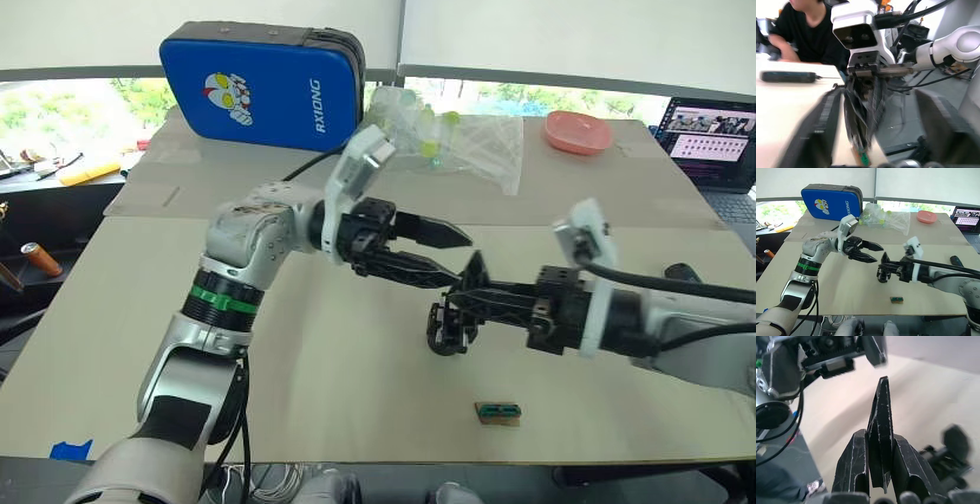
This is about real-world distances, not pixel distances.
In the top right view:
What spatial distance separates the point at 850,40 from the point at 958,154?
135 mm

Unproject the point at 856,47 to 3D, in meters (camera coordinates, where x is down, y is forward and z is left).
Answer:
(-0.043, 0.165, 0.013)

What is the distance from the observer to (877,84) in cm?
15.3

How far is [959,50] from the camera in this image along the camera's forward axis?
0.873 feet

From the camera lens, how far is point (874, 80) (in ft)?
0.528

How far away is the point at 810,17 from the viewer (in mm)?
826

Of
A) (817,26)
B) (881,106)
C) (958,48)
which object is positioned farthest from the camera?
(817,26)

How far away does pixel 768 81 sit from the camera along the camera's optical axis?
0.456m

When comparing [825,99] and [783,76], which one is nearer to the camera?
[825,99]

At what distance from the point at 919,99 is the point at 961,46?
0.239 metres

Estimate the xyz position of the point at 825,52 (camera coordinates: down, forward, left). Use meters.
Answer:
(-0.195, 0.880, 0.262)

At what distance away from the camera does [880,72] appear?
0.519 feet

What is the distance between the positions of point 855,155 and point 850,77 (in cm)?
19.8

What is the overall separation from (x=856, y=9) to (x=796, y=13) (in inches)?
35.65

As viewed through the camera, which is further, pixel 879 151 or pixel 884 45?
pixel 879 151

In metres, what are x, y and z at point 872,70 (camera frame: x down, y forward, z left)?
(-0.014, 0.152, -0.006)

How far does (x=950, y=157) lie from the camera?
0.208ft

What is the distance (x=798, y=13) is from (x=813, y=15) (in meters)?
0.108

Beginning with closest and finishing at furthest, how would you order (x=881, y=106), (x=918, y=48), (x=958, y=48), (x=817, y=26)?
(x=881, y=106), (x=958, y=48), (x=918, y=48), (x=817, y=26)

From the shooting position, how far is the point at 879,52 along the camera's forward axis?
0.172 m

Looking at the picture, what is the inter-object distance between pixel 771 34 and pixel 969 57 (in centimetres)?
108.7

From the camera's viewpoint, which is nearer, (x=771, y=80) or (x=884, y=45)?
(x=884, y=45)

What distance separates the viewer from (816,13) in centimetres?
81.2
